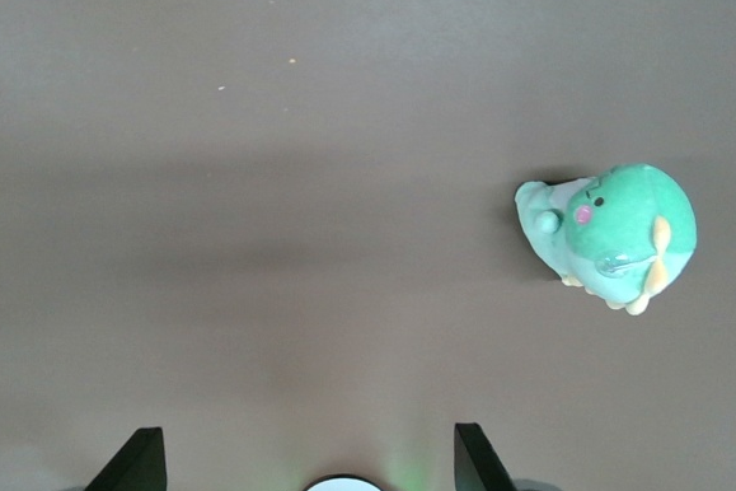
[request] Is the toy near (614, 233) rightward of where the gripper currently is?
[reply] yes
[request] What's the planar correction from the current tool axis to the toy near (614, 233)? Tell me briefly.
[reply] You'd move 9.5 inches to the right and 1.9 inches up.
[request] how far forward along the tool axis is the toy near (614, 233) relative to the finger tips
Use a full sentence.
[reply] The toy near (614, 233) lies ahead of the gripper tips, along the gripper axis, by 9.9 inches.
